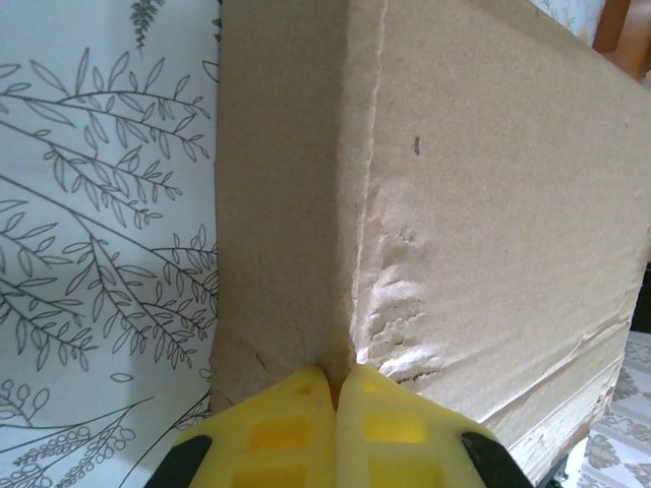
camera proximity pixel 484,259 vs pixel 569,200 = pixel 484,259
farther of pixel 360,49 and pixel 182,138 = pixel 182,138
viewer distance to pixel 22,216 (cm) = 8.2
